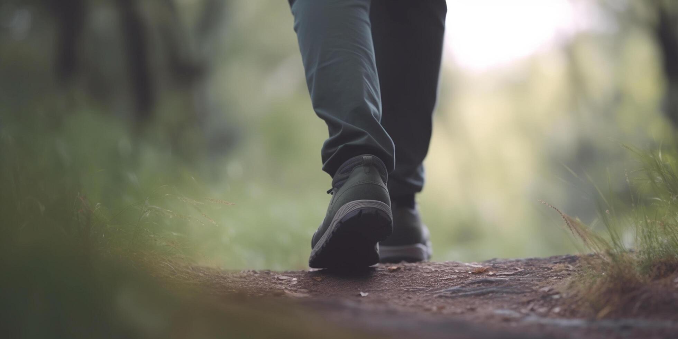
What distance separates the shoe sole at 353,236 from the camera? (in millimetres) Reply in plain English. Estimated at 1008 mm.
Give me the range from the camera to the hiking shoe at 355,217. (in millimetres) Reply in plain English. Somewhere near 964 mm.
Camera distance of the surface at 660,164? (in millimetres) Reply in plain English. 1022 mm.
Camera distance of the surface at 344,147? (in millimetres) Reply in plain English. Approximately 1021 mm.
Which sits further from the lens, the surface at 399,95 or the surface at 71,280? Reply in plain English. The surface at 399,95.
